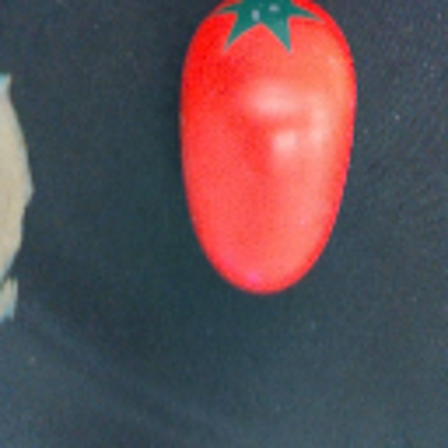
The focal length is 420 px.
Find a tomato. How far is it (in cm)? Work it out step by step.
Pixel: (267, 103)
Endpoints: (183, 147), (348, 147)
Apparent size = 348 − 183 = 165 px
Physical size ≈ 4.8 cm
Depth = focal length × physical size / apparent size = 420 × 4.8 / 165 = 12.2 cm
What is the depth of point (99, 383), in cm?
20.7
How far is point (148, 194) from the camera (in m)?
0.17
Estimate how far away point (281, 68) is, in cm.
11.4
